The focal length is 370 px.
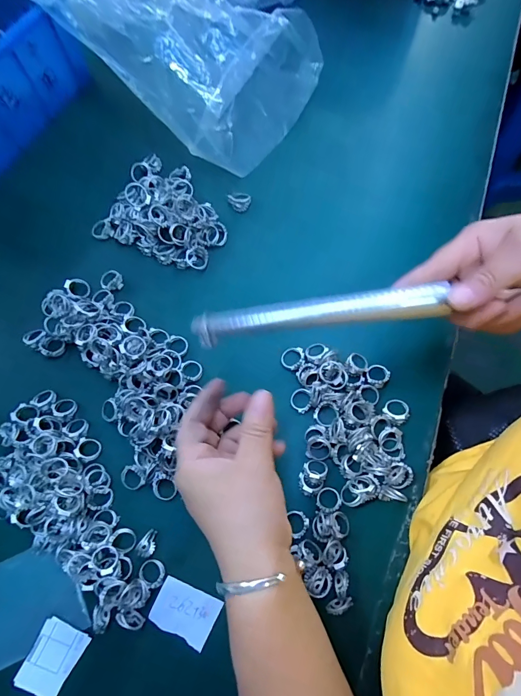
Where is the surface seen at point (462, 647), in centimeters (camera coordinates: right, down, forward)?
(9.3, 13.9, 14.3)

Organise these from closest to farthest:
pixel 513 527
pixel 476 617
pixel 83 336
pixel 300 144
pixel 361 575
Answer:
pixel 476 617, pixel 513 527, pixel 361 575, pixel 83 336, pixel 300 144

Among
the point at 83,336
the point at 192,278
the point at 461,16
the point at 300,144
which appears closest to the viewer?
the point at 83,336

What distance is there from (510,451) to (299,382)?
0.599 feet

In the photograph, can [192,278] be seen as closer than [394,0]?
Yes

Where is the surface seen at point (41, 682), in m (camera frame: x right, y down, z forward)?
(-0.174, 0.267, 0.269)

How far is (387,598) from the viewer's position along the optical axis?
268mm

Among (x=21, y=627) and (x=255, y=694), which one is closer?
(x=255, y=694)

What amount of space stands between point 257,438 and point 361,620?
18.6 centimetres

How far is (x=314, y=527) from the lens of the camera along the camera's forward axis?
291 millimetres

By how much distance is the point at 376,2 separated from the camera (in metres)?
0.55

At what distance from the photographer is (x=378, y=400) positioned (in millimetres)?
333

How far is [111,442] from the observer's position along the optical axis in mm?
347

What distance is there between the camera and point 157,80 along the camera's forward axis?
18.20 inches

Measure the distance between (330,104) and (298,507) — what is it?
46.1cm

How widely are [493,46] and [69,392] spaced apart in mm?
622

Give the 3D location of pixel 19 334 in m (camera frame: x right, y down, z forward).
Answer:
(-0.240, -0.006, 0.403)

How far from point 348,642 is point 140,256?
0.42 metres

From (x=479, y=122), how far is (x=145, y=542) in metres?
0.56

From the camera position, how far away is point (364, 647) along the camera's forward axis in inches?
9.97

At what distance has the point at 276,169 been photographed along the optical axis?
46.0 cm

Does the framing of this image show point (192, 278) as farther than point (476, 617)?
Yes

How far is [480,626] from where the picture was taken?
0.481 ft
